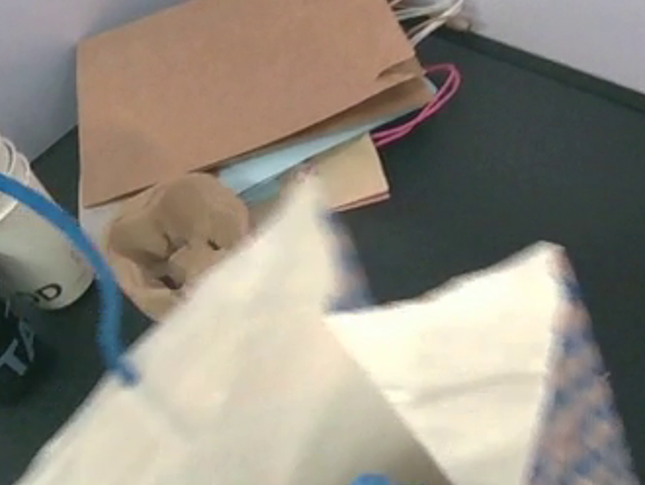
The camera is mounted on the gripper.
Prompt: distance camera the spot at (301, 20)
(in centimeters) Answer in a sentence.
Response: The spot at (301, 20) has a depth from the camera of 75.1 cm.

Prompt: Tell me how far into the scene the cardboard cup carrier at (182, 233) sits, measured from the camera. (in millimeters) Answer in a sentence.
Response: The cardboard cup carrier at (182, 233) is at a depth of 612 mm.

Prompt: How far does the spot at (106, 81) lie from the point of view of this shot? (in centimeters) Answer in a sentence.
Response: The camera sees the spot at (106, 81) at a depth of 76.2 cm.

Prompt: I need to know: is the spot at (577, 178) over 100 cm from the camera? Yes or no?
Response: no

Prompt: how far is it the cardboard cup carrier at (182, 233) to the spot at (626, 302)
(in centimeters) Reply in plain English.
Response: Straight-line distance, the cardboard cup carrier at (182, 233) to the spot at (626, 302): 34.0 cm.

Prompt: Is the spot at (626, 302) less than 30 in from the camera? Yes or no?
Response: yes

